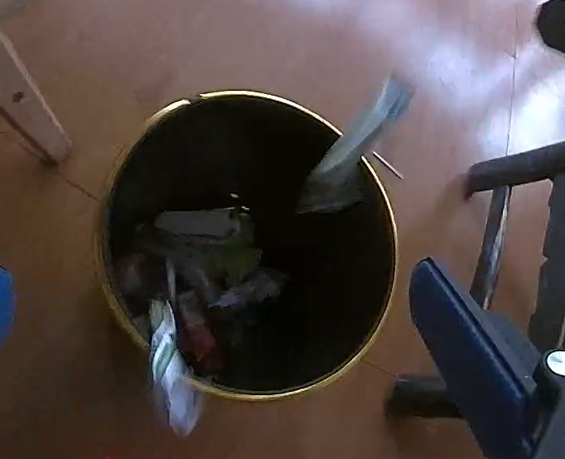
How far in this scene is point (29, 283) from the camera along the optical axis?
53.5cm

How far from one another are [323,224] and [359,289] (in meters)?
0.088

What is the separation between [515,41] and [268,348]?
1.038 m

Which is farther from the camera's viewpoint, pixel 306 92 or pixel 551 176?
pixel 306 92

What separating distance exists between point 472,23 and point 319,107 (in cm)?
57.3

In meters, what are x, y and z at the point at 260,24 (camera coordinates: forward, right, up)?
(0.787, -0.033, 0.349)

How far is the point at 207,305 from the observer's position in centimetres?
53.1

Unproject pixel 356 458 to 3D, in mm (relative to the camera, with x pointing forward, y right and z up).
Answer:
(642, 114, -329)

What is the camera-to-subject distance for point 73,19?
0.651m

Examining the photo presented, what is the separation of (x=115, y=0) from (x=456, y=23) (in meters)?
0.770

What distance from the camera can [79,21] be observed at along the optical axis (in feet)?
2.145

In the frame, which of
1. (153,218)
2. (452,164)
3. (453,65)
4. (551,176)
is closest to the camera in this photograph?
(153,218)

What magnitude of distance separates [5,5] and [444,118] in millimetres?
868

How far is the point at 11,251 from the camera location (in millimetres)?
534

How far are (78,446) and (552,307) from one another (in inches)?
24.71

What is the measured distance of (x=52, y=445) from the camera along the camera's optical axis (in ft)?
1.622

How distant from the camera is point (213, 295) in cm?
53.6

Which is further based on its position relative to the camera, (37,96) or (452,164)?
(452,164)

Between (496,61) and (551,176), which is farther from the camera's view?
(496,61)

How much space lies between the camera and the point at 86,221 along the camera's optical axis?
585 millimetres

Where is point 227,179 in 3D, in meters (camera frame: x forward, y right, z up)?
(0.523, -0.059, 0.053)

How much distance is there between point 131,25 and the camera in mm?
688

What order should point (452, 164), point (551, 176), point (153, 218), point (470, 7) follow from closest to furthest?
point (153, 218) → point (551, 176) → point (452, 164) → point (470, 7)
